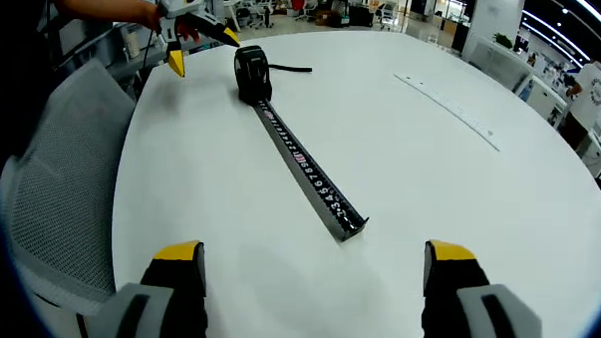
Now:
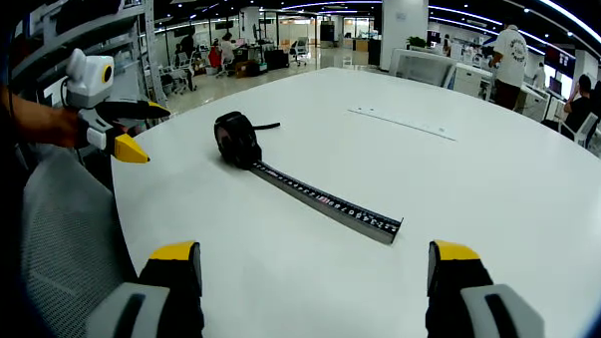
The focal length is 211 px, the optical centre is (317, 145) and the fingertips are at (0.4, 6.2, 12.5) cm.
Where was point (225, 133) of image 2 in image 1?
[239, 64]
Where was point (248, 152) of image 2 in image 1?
[257, 87]
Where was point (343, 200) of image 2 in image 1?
[318, 167]
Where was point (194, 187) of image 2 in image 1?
[198, 110]
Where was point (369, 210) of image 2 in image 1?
[338, 190]
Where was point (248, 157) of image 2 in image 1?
[256, 93]
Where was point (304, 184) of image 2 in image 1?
[291, 135]
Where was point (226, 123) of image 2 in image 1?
[242, 55]
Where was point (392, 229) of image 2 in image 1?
[351, 225]
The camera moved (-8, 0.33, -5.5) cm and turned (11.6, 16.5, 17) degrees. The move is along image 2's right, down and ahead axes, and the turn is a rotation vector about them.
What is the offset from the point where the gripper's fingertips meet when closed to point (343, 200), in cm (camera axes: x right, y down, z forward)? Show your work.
In image 1: (318, 167)
Lens distortion: small
Without the rotation = (318, 167) rotated by (-11.6, -16.5, -17) degrees = (269, 221)
Parallax in x = 269 - 343 = -74 px
Pixels from centre = 269 - 317 = -48 px
Depth = (focal length * move right - pixels from centre * move ahead) / parallax = (211 * (-8) - (-48) * (-5.5)) / (-74) = (-1688 - 264) / (-74) = -1952 / (-74) = 26.4 cm
Right of the camera ~ 3.4 cm
Down from the camera ~ 7.1 cm
From the fingertips = (right, down, depth) - fingertips = (3.4, 7.1, 26.4) - (0.4, 6.2, 12.5) = (3.0, 0.9, 13.9) cm
Between the fingers? no
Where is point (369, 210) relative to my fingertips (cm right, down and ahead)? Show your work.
In image 1: (338, 190)
Lens distortion: small
Without the rotation = (338, 190) rotated by (-11.6, -16.5, -17) degrees = (297, 238)
Parallax in x = 297 - 369 = -72 px
Pixels from centre = 297 - 317 = -20 px
Depth = (focal length * move right - pixels from centre * move ahead) / parallax = (211 * (-8) - (-20) * (-5.5)) / (-72) = (-1688 - 110) / (-72) = -1798 / (-72) = 25.0 cm
Right of the camera ~ 6.5 cm
Down from the camera ~ 8.1 cm
From the fingertips = (right, down, depth) - fingertips = (6.5, 8.1, 25.0) - (0.4, 6.2, 12.5) = (6.1, 1.9, 12.5) cm
Between the fingers? no
